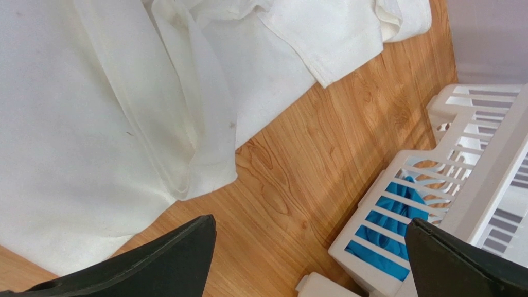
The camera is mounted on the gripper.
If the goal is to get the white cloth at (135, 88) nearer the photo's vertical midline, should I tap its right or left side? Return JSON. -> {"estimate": "left"}
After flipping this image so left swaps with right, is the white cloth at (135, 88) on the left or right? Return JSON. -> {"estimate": "right"}
